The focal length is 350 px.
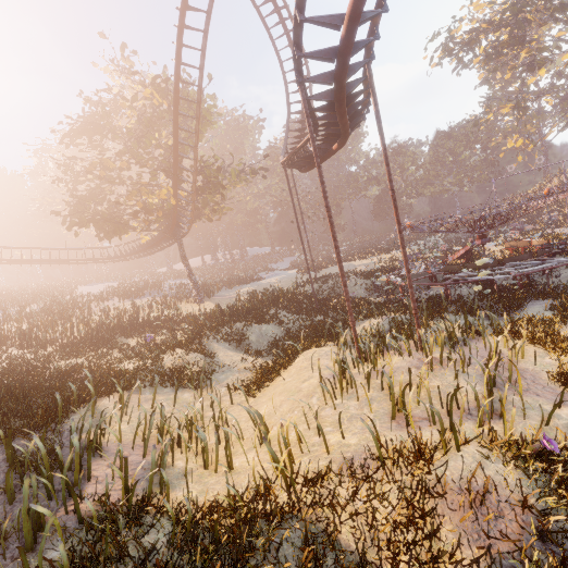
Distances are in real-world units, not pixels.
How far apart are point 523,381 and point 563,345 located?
2406 mm

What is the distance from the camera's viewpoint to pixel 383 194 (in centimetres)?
6506

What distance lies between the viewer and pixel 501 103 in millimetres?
58833

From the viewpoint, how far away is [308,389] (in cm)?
1027

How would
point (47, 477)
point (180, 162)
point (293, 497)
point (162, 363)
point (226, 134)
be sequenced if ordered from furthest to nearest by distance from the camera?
point (226, 134)
point (180, 162)
point (162, 363)
point (47, 477)
point (293, 497)

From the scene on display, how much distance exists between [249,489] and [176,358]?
9.94m

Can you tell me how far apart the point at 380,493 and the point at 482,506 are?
138 centimetres

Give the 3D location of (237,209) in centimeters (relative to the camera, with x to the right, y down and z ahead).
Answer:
(-1008, -1588, 7487)

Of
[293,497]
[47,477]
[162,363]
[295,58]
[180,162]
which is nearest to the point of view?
[293,497]

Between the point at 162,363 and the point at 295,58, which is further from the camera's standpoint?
the point at 162,363

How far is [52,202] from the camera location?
171 feet

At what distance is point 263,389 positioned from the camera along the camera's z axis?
42.2ft

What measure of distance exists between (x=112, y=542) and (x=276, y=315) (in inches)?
635

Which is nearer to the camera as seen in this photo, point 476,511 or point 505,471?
point 476,511

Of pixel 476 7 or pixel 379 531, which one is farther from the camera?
pixel 476 7

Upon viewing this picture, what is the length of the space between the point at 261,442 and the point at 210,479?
1.64 metres

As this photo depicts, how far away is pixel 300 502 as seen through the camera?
232 inches

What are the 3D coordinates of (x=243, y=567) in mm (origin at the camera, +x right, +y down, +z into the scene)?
(-582, 3989, 4761)

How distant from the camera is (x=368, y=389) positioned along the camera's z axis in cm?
934

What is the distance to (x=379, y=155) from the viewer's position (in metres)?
78.2

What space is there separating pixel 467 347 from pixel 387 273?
15.5m

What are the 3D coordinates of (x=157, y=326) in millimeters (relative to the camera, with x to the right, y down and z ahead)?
(-8364, 2849, 22495)

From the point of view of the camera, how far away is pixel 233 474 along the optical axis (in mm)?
7350
